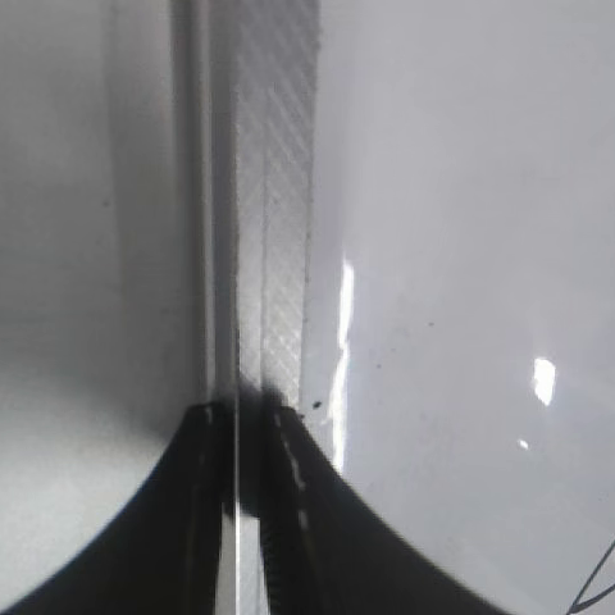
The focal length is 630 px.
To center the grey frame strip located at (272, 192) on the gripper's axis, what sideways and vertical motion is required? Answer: Move 0.2 in right and 2.1 in up.
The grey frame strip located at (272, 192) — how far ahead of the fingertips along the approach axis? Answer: About 0.2 in, forward only.
